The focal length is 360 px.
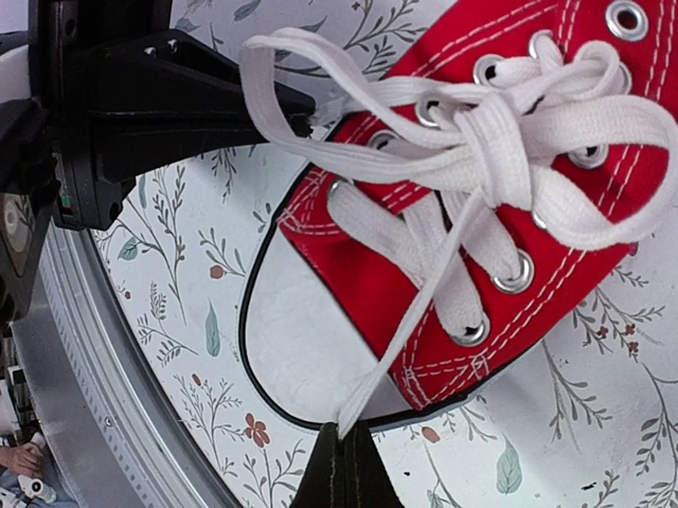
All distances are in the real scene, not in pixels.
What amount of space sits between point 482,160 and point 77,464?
2.015 ft

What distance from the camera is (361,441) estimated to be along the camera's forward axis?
0.079 m

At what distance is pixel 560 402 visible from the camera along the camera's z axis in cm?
10.1

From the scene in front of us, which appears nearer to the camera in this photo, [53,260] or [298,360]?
[298,360]

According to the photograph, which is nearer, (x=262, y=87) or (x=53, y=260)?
(x=262, y=87)

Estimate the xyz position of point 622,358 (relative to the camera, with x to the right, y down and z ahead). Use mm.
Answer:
(94, 35, 91)

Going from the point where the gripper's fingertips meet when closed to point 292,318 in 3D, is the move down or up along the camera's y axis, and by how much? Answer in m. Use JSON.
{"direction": "up", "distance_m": 0.034}

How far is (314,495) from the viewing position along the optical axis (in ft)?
0.197

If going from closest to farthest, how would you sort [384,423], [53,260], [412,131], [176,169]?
[412,131] → [384,423] → [176,169] → [53,260]

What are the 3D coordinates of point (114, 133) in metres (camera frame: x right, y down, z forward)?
(-0.074, -0.039, 0.099)

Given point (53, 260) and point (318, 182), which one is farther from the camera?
point (53, 260)

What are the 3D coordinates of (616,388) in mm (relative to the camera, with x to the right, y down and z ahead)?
(93, 47, 92)

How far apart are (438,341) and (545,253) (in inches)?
1.22

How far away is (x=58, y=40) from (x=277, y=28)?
10.4 centimetres

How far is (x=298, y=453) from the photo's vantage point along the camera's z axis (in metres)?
0.158

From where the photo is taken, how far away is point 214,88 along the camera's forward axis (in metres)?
0.103

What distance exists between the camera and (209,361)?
184 mm

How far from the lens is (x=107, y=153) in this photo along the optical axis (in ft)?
0.333

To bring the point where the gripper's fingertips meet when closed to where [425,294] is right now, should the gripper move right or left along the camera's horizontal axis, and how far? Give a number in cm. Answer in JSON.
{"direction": "right", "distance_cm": 1.7}

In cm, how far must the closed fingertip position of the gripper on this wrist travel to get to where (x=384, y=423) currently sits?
1.2

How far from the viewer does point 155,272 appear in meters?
0.205

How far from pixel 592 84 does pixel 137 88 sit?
0.119 m

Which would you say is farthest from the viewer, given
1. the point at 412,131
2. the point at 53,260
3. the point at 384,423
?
the point at 53,260

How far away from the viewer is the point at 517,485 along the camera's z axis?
0.108 m

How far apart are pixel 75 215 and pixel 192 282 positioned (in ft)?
0.265

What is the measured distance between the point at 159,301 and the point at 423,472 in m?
0.177

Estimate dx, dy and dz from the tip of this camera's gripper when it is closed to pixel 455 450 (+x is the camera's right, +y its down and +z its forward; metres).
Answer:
(0.043, 0.025, 0.027)
